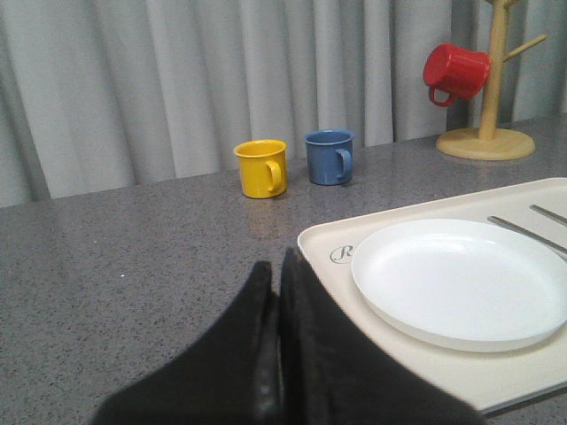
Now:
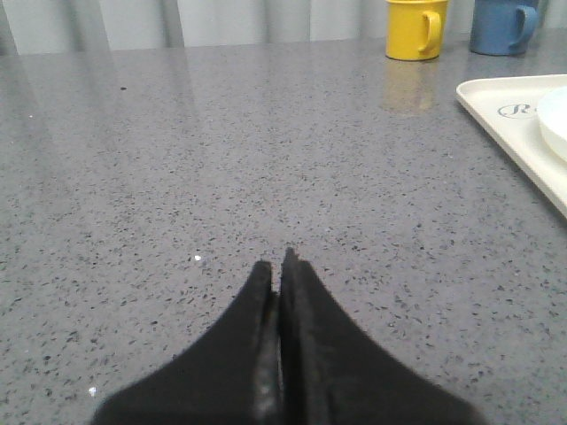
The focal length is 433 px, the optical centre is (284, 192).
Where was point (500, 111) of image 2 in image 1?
[332, 256]
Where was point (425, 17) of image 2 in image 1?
[268, 167]
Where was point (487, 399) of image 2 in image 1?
out of view
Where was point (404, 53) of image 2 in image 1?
[258, 193]
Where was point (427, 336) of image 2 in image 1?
out of view
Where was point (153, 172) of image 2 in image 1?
[36, 388]
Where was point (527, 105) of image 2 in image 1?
[351, 247]
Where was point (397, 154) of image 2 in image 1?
hidden
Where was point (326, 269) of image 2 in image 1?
out of view
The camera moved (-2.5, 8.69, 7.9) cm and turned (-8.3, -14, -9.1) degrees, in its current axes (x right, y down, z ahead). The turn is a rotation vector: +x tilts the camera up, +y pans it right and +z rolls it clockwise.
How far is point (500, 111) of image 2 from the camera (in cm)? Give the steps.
Match in image 1: (332, 256)
Lens distortion: small
With the camera's turn undone = (332, 256) rotated by (8.3, 14, 9.1) degrees = (436, 210)
Disparity in y = 210 - 111 = 99 px
Pixels from centre = 210 - 192 = 18 px
Depth = (focal length * move down - pixels from centre * move ahead) / disparity = (433 * 8.69 - 18 * 7.9) / 99 = (3762.77 - 142.2) / 99 = 3620.57 / 99 = 36.6 cm
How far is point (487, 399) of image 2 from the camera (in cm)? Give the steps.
Match in image 1: out of view, so can't triangulate
Depth by eye ~ 14.6 cm
